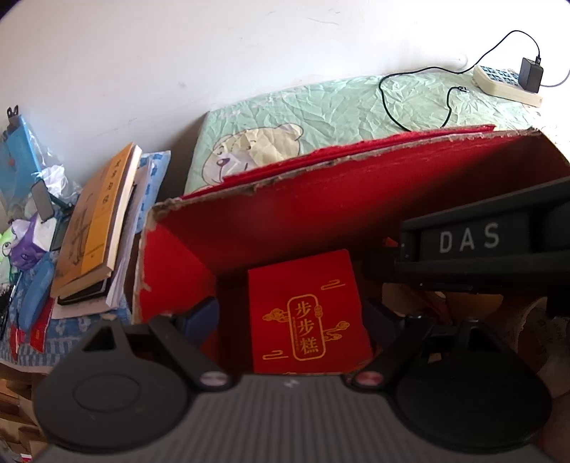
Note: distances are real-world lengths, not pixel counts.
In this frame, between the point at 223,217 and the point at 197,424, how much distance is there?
13.4 cm

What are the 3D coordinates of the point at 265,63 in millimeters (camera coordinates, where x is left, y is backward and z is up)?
(54, -419, 325)

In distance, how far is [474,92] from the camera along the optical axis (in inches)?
14.94

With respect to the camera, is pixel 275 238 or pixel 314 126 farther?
pixel 314 126

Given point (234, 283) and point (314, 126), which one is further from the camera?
point (314, 126)

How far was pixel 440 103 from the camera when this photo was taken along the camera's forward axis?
370 millimetres

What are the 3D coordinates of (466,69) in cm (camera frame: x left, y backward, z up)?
(-40.3, -42.6, 39.1)

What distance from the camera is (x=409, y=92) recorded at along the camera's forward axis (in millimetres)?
400

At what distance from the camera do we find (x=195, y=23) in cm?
32.7

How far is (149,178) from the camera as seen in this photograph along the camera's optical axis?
408 mm

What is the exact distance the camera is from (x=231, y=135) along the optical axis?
407 millimetres

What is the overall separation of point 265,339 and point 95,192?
40.8 cm

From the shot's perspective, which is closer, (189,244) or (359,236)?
(189,244)

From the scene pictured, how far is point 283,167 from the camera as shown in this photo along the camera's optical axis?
14.6 centimetres

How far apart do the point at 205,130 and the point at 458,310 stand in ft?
1.525

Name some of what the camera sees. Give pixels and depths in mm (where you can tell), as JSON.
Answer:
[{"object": "large open red cardboard box", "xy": [320, 210], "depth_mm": 175}, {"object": "black cable", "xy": [382, 93]}, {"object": "power strip", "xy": [505, 82]}, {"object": "green bear-print sheet", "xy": [320, 118], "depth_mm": 390}]

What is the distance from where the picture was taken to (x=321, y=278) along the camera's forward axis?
19.6 centimetres

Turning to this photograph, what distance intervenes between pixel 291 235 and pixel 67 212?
571mm
